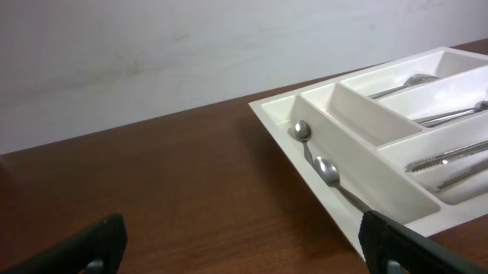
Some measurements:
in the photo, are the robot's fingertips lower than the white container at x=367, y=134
Yes

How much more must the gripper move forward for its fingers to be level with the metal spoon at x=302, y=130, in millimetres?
~315 millimetres

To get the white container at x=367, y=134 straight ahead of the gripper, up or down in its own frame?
Down

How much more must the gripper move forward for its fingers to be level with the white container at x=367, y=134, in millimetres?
~293 millimetres

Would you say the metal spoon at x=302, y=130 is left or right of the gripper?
Right

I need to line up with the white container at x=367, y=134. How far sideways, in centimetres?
Right 19.9 centimetres

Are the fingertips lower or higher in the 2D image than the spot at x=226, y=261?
Higher

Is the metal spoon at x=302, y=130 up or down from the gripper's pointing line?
Down

